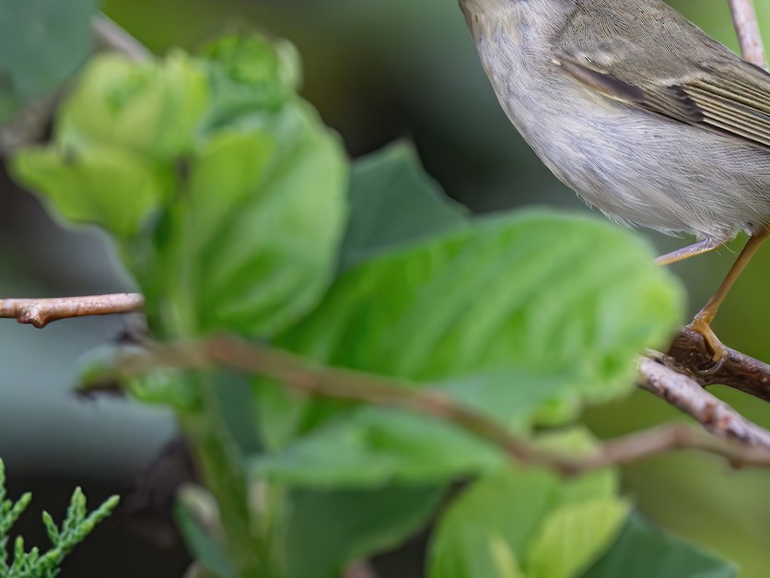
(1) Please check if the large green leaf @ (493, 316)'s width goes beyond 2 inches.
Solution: No
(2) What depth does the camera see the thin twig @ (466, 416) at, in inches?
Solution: 9.8 inches
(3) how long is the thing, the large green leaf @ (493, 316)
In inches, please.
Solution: 2.2 inches
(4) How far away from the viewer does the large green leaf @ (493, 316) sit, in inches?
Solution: 10.2 inches
